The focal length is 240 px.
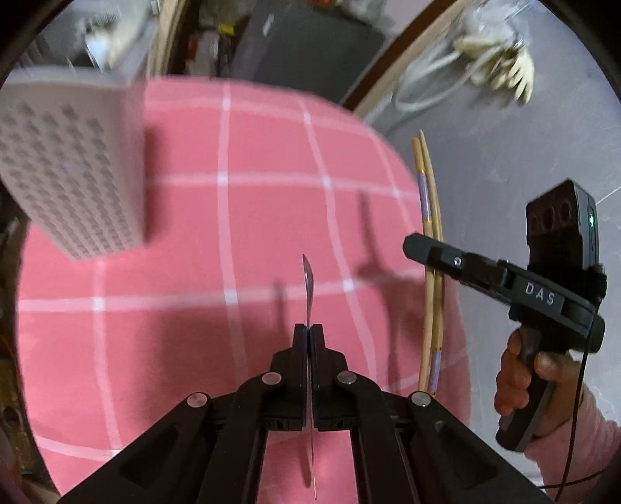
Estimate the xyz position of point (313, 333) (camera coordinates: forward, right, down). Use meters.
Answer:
(0.114, 0.003, 0.031)

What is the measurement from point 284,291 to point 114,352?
14.2 centimetres

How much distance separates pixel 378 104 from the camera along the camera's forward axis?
26.27 inches

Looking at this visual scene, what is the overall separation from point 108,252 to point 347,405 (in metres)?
0.175

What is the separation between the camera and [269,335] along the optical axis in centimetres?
17.5

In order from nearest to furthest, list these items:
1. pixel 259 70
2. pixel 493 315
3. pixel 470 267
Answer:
pixel 470 267
pixel 493 315
pixel 259 70

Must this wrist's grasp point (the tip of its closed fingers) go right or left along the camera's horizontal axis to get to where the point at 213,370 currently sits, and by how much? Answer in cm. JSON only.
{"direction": "left", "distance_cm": 6.5}

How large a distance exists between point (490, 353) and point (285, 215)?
2.400 feet

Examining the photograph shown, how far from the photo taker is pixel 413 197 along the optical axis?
297 mm

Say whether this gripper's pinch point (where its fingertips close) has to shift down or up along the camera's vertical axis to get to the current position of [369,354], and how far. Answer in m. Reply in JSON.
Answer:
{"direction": "down", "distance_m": 0.040}

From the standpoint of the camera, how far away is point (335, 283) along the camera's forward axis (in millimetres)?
212

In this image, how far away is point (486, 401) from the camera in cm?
49.7

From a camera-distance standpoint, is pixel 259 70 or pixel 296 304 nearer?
pixel 296 304

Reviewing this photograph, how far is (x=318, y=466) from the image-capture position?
0.140 m

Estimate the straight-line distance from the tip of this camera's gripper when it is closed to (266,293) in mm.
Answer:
65

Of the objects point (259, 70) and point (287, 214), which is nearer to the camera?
point (287, 214)

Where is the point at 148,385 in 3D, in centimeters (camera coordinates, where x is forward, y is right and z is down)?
(12.1, -10.7, 7.8)

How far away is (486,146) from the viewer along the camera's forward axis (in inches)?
18.55

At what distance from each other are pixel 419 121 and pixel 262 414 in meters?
0.910

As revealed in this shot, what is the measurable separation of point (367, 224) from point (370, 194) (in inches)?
1.70

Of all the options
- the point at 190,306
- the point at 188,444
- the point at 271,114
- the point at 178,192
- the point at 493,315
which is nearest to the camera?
the point at 188,444

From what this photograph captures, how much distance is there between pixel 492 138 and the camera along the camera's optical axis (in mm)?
446

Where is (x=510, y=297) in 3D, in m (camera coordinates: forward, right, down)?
(0.103, 0.121, 0.016)

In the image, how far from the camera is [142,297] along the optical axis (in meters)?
0.142

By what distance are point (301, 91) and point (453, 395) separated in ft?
3.979

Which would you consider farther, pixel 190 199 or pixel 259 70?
pixel 259 70

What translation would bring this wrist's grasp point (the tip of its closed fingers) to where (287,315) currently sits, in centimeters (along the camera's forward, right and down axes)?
(5.5, -1.5, 0.1)
